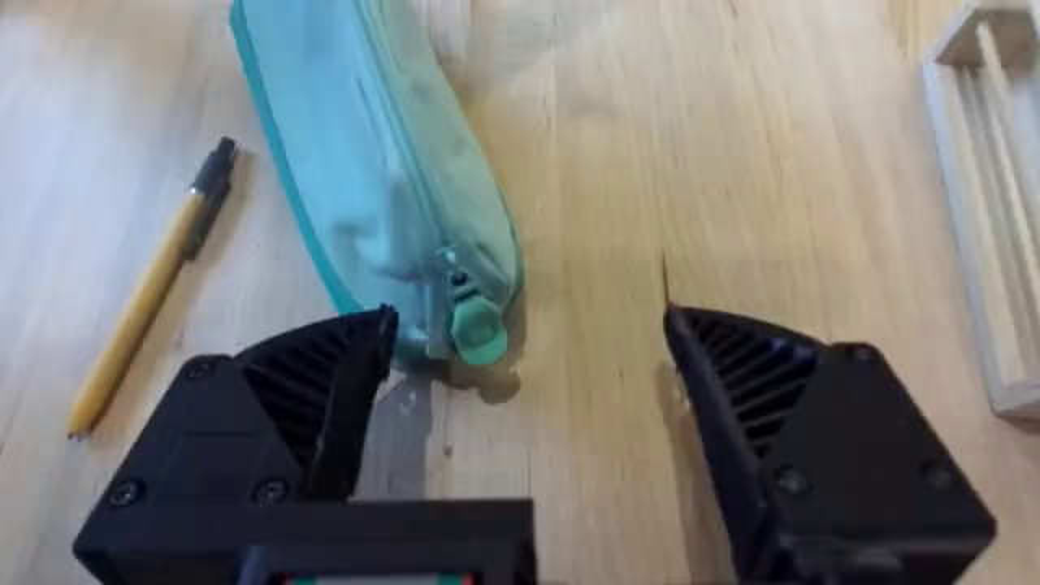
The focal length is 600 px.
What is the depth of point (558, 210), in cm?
28.2
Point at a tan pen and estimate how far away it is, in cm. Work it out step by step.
Location: (207, 194)
Opposite edges: (77, 434), (234, 146)
Apparent span = √((234 − 77)² + (434 − 146)²) = 328 px
Physical span ≈ 14.6 cm
Distance from the camera = focal length × physical span ÷ apparent span = 600 × 14.6 ÷ 328 = 26.7 cm
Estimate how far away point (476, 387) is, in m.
0.247
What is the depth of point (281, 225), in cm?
28.2
